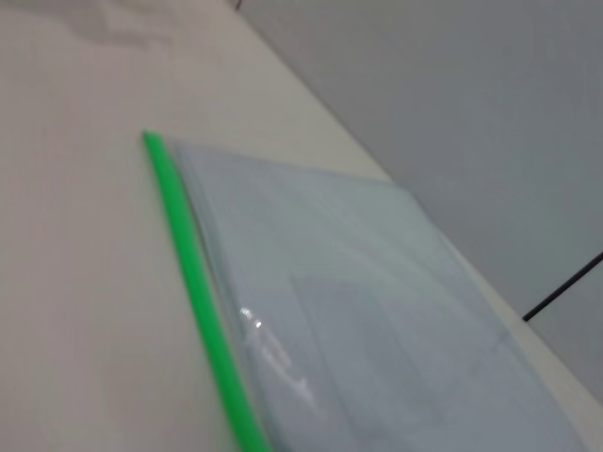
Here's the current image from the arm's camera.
Q: Using depth, how far is the spot at 148,127 from the spot at 1,217?
A: 120 mm
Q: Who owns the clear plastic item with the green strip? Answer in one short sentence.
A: I can't tell who owns it from the photo.
Q: Which object lies further away from the lens, the bag at 378,321 or the spot at 203,291?
A: The bag
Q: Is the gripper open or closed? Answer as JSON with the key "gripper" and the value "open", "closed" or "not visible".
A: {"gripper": "not visible"}
Q: Based on this photo, what's the distance between the bag at 378,321 and the spot at 203,291?
A: 110 mm
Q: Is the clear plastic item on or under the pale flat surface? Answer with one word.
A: On
Q: camera to the spot at 1,217 distance pls
A: 252 mm
